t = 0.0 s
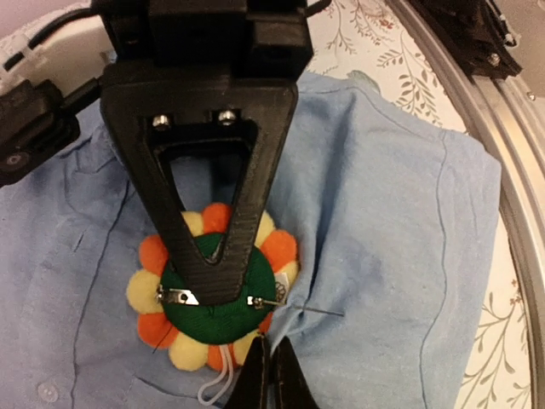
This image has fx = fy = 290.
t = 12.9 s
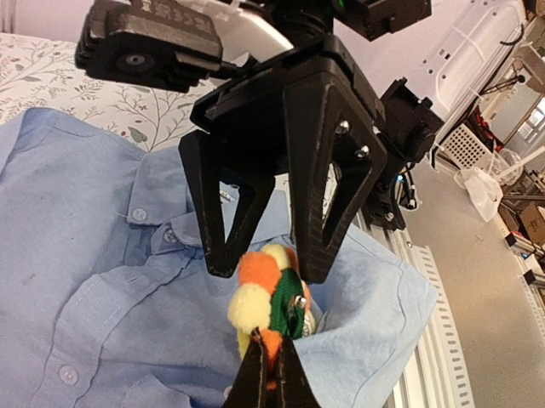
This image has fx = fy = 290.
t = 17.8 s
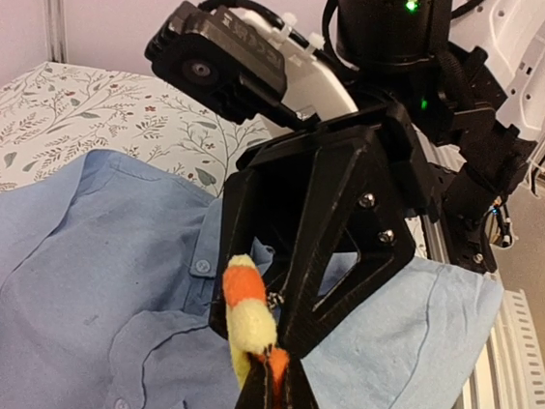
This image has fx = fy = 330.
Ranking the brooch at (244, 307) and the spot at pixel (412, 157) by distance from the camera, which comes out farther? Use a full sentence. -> Of the pair the brooch at (244, 307) and the spot at pixel (412, 157), the one farther out is the spot at pixel (412, 157).
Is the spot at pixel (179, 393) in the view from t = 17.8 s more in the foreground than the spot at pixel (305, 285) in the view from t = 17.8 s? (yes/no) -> No
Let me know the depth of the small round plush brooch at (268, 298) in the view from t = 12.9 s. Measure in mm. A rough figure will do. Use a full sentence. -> The distance from the camera to the small round plush brooch at (268, 298) in the view from t = 12.9 s comes out to 89mm.
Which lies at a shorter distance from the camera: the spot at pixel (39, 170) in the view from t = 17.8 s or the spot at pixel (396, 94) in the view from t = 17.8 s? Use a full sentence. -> For the spot at pixel (39, 170) in the view from t = 17.8 s versus the spot at pixel (396, 94) in the view from t = 17.8 s, closer to the camera is the spot at pixel (396, 94) in the view from t = 17.8 s.
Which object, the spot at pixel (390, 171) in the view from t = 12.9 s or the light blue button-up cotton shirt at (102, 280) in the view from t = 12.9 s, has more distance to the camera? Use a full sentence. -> Ranking the spot at pixel (390, 171) in the view from t = 12.9 s and the light blue button-up cotton shirt at (102, 280) in the view from t = 12.9 s by depth, the farther comes out as the spot at pixel (390, 171) in the view from t = 12.9 s.
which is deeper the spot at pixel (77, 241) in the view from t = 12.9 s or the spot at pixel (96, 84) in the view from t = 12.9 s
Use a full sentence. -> Seen from the camera, of the spot at pixel (77, 241) in the view from t = 12.9 s and the spot at pixel (96, 84) in the view from t = 12.9 s the further one is the spot at pixel (96, 84) in the view from t = 12.9 s.
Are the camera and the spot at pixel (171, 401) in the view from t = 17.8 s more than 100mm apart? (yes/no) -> Yes
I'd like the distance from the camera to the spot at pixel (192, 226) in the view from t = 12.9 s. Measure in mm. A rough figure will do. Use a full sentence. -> The camera sees the spot at pixel (192, 226) in the view from t = 12.9 s at a depth of 219mm.
